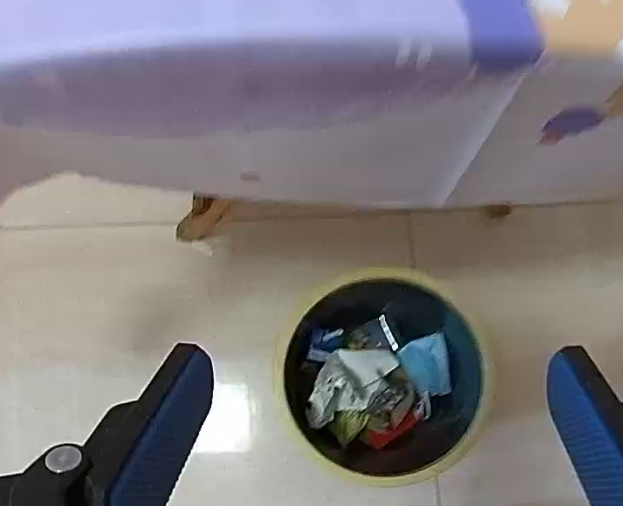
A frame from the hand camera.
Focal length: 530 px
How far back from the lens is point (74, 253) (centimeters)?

approx. 85.9 centimeters

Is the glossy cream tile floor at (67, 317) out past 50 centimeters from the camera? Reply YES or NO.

YES

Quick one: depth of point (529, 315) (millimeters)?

approx. 833 millimeters

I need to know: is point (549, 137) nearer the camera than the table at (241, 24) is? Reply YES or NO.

NO

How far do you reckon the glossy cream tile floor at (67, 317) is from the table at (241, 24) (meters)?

approx. 0.777 meters

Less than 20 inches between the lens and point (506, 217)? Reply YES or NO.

NO

